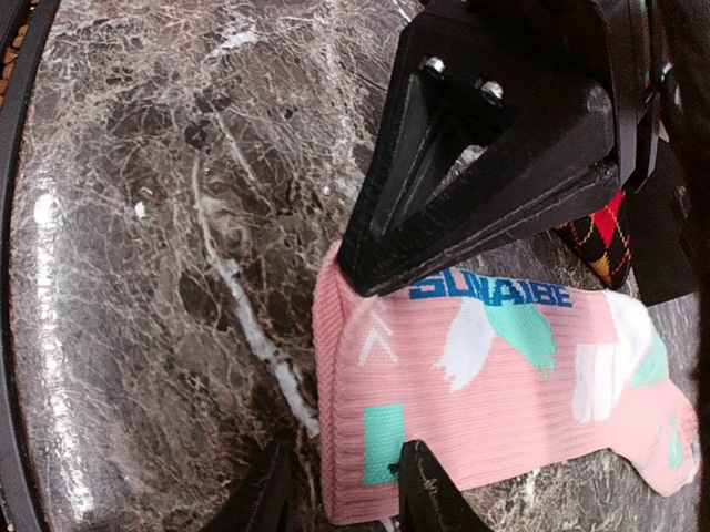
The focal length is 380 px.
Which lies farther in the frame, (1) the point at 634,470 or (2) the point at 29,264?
(1) the point at 634,470

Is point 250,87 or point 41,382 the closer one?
point 41,382

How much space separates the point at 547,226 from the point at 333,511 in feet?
0.331

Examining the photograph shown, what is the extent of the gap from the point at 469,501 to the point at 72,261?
0.509 feet

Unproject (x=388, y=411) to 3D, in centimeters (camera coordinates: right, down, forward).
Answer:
(1.3, 4.3, 10.6)

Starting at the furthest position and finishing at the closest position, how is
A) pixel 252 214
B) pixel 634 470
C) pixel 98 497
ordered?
pixel 634 470, pixel 252 214, pixel 98 497

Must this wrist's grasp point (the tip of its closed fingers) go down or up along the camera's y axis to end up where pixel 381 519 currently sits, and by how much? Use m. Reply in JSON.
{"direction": "down", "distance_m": 0.029}

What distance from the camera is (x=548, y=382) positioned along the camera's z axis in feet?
0.461

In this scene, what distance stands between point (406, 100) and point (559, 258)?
14.9 centimetres

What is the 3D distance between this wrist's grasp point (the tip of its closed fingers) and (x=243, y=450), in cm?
2.8

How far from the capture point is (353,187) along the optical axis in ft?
0.456

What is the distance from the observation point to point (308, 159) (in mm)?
134

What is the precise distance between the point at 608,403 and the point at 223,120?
8.85 inches

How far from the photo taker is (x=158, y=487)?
79 mm

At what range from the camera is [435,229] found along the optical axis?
88 millimetres

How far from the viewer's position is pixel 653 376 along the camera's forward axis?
0.585ft

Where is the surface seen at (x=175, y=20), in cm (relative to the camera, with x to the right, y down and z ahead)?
(-7.1, -10.4, 12.7)

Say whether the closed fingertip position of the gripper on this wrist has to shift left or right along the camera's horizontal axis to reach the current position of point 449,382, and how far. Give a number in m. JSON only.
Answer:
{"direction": "right", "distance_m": 0.035}

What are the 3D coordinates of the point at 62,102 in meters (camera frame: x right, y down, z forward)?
(-0.096, -0.056, 0.096)

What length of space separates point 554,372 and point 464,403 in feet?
0.182

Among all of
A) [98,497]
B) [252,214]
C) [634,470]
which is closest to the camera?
[98,497]

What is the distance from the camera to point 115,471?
7.6cm

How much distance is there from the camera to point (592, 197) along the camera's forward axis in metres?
0.087

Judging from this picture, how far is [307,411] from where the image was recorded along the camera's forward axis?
0.345 ft

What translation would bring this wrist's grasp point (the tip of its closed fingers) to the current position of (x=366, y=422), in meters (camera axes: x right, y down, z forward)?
(0.006, -0.008, 0.008)

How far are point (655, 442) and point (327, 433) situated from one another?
0.785 feet
